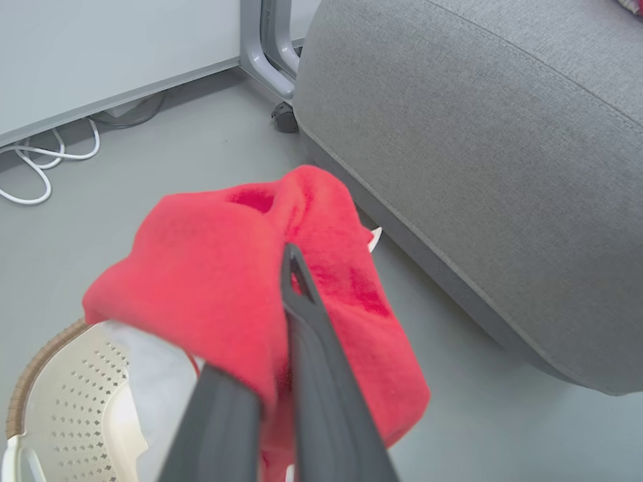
> Is the point at column 591, row 204 less than 50 cm away from where the picture was taken? True or false?
True
> Which one is less deep in the scene, the point at column 37, row 105 or the point at column 556, row 116?
The point at column 556, row 116
> farther from camera: the point at column 448, row 266 or the point at column 432, row 324?
The point at column 432, row 324
> Range to the point at column 558, row 377, in cm?
39.1 cm
> what is distance of the point at column 564, row 102 to the camera
(in cm)
26.9 cm
> How far is the point at column 448, row 266 away from the point at column 432, row 324, in cm?
12.0 cm
